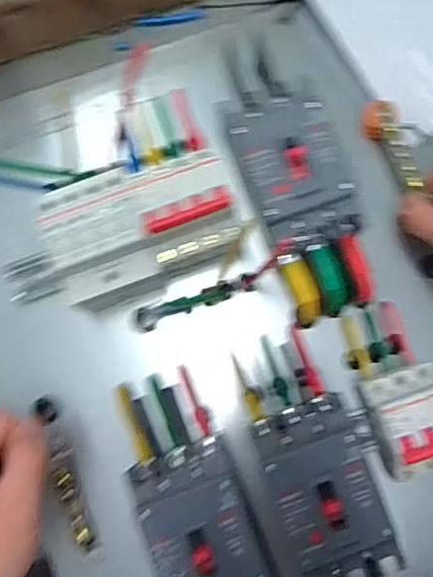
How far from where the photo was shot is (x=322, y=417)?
40.5cm

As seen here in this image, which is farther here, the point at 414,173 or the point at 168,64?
the point at 168,64

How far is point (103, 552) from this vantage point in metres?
0.440

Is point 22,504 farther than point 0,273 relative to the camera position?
No

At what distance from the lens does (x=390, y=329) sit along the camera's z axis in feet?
1.512

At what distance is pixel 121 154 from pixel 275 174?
0.140 m

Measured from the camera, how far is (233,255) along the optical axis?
1.571 ft

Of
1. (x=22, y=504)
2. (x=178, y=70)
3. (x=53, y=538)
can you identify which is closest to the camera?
(x=22, y=504)

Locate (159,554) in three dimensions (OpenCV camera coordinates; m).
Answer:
(-0.039, 0.184, 0.376)

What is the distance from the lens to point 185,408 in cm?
44.6

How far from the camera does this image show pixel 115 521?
447mm

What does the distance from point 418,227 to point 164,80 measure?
0.814 ft

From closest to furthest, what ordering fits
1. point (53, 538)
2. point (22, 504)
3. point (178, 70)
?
point (22, 504)
point (53, 538)
point (178, 70)

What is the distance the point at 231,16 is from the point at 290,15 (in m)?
0.053

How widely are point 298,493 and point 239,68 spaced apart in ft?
1.151

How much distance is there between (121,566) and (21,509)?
0.455 feet

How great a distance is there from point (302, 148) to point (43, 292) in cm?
24.2

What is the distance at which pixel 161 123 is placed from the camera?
48.1 centimetres

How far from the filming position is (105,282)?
430mm

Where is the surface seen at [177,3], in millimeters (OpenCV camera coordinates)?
(-36, -267, 540)

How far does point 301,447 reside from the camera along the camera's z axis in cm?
39.2

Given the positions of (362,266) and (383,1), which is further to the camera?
(383,1)

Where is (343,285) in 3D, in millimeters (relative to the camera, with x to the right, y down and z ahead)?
(102, -2, 446)
